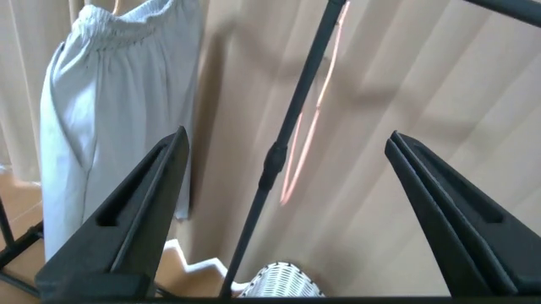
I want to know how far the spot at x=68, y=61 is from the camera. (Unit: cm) ~31.2cm
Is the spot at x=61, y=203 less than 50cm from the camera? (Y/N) Y
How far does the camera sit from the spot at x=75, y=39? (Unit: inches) ~12.2in
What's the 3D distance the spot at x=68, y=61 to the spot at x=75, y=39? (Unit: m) ~0.027m
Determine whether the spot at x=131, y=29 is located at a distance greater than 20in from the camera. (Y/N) N
